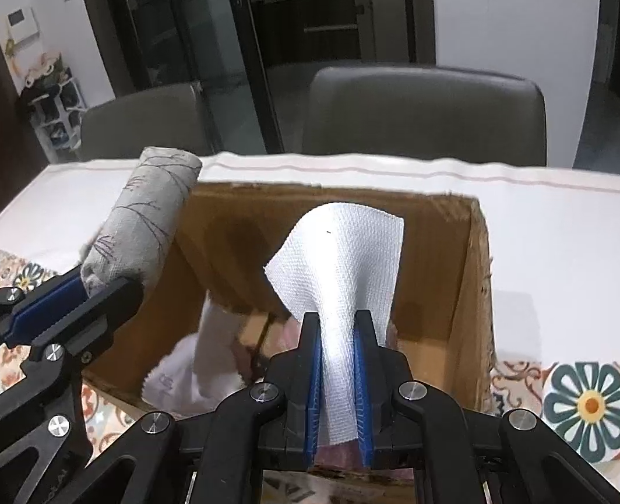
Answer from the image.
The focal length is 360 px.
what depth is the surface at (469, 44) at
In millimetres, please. In camera coordinates, the surface at (469, 44) has a depth of 955 millimetres.
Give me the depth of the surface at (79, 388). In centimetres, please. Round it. Relative to the camera, the surface at (79, 388) sits at a depth of 10 centimetres.
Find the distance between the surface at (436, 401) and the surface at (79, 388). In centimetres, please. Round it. The actual distance between the surface at (436, 401) and the surface at (79, 388) is close to 11 centimetres.
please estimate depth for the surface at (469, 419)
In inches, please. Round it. Relative to the camera, the surface at (469, 419) sits at a depth of 3 inches.
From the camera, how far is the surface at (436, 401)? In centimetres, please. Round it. Along the camera's viewing axis, the surface at (436, 401) is 8 centimetres out.
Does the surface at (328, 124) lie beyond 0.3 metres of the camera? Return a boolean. True
